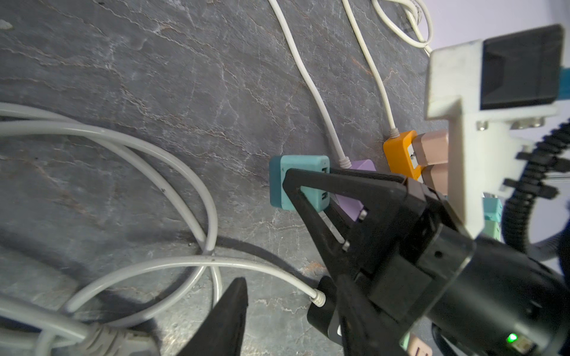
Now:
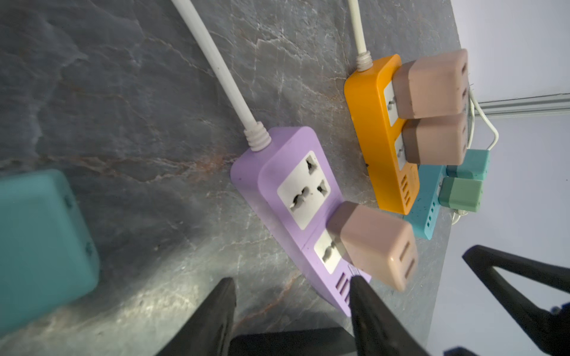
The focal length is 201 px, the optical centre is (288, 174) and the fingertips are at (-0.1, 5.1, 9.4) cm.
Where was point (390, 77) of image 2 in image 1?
[410, 141]
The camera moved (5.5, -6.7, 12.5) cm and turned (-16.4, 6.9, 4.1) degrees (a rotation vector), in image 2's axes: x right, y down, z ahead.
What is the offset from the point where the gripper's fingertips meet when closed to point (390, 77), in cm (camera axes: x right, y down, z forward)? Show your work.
Same point in image 1: (410, 141)
Lens distortion: small
Without the rotation = (410, 141) rotated by (16.4, -6.9, -4.1) degrees = (384, 73)
Disparity in x = 384 - 390 = -6 px, too small to triangulate
Depth by eye: about 17.0 cm
Right of the camera: about 8.7 cm
Down from the camera: about -7.7 cm
Offset = (right, down, depth) - fingertips = (8.7, -7.7, 17.0) - (-0.1, 5.1, 9.4) = (8.8, -12.8, 7.6) cm
Would the fingertips close on that exact spot? no
